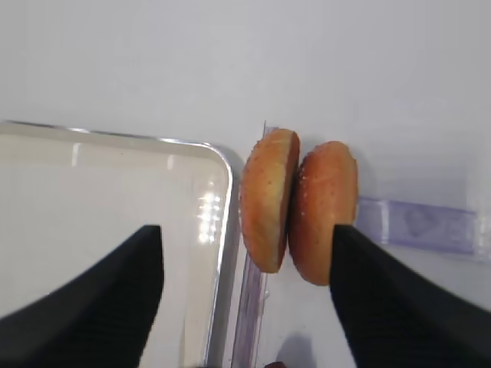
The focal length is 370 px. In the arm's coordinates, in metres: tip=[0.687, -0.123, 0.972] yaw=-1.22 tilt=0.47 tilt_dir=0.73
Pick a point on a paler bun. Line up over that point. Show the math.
Paler bun: pixel (268, 199)
Going straight down, the gripper lands at: (272, 227)
Error right in the picture ≈ -0.002 m
Error up in the picture ≈ 0.015 m
Picture right, in the arm's axes = (cos(yaw), sin(yaw)) = (cos(-1.22), sin(-1.22)) = (0.344, -0.939)
Picture up, in the arm's axes = (-sin(yaw), cos(yaw)) = (0.939, 0.344)
Move = error right · picture right + error up · picture up = -0.002 · (0.344, -0.939) + 0.015 · (0.939, 0.344) = (0.013, 0.007) m
Target = tip + move = (0.687, -0.123) + (0.013, 0.007) = (0.700, -0.116) m
Distance to move = √(0.013² + 0.007²) = 0.015 m
Lined up before moving (within 0.02 m)? 0.015 < 0.02, so yes
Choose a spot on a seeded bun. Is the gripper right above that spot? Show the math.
Seeded bun: pixel (324, 211)
Going straight down, the gripper lands at: (272, 227)
Error right in the picture ≈ 0.027 m
Error up in the picture ≈ 0.008 m
Picture right, in the arm's axes = (cos(yaw), sin(yaw)) = (cos(-1.22), sin(-1.22)) = (0.344, -0.939)
Picture up, in the arm's axes = (-sin(yaw), cos(yaw)) = (0.939, 0.344)
Move = error right · picture right + error up · picture up = 0.027 · (0.344, -0.939) + 0.008 · (0.939, 0.344) = (0.017, -0.023) m
Target = tip + move = (0.687, -0.123) + (0.017, -0.023) = (0.704, -0.146) m
Distance to move = √(0.017² + (-0.023)²) = 0.029 m
Lined up (within 0.02 m)? 0.029 ≥ 0.02, so no
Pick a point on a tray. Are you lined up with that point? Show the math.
Tray: pixel (219, 230)
Going straight down, the gripper lands at: (272, 227)
Error right in the picture ≈ -0.057 m
Error up in the picture ≈ -0.012 m
Picture right, in the arm's axes = (cos(yaw), sin(yaw)) = (cos(-1.22), sin(-1.22)) = (0.344, -0.939)
Picture up, in the arm's axes = (-sin(yaw), cos(yaw)) = (0.939, 0.344)
Move = error right · picture right + error up · picture up = -0.057 · (0.344, -0.939) + (-0.012) · (0.939, 0.344) = (-0.031, 0.049) m
Target = tip + move = (0.687, -0.123) + (-0.031, 0.049) = (0.656, -0.074) m
Distance to move = √((-0.031)² + 0.049²) = 0.058 m
Lined up (within 0.02 m)? 0.058 ≥ 0.02, so no
